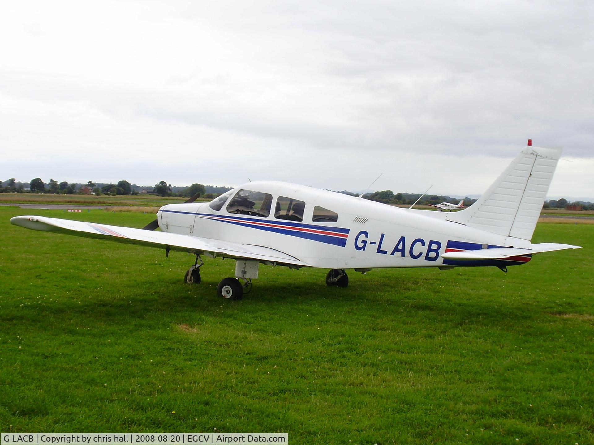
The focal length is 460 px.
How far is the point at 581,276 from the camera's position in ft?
44.4

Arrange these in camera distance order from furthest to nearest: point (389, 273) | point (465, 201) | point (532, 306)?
point (465, 201)
point (389, 273)
point (532, 306)

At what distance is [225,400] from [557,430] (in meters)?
3.24

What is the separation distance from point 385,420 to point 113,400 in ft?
9.03

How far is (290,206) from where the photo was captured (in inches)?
389

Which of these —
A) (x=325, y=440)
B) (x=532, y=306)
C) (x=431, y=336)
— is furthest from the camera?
(x=532, y=306)

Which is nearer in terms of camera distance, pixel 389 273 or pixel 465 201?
pixel 389 273

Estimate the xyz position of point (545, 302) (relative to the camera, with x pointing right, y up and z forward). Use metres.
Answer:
(5.45, -1.76, 10.02)

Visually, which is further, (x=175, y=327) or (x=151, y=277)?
(x=151, y=277)

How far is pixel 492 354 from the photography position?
6.49 meters

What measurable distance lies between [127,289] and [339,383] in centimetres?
631

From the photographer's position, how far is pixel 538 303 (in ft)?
32.6

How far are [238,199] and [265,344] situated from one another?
4588 millimetres

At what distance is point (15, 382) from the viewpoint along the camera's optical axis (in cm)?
491

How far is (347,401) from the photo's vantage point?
4902 mm

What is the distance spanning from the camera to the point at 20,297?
864cm

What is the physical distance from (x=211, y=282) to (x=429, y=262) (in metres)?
5.34

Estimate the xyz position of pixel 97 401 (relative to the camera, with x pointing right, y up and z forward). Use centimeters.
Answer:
(-201, -181, 461)

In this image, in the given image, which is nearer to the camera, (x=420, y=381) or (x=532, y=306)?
(x=420, y=381)

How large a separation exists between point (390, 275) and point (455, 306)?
160 inches

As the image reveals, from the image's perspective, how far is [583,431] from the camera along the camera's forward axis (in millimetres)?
4289

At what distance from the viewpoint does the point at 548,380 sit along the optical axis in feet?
18.1

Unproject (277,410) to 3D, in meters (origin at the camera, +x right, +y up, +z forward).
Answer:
(-0.20, -1.90, 4.60)
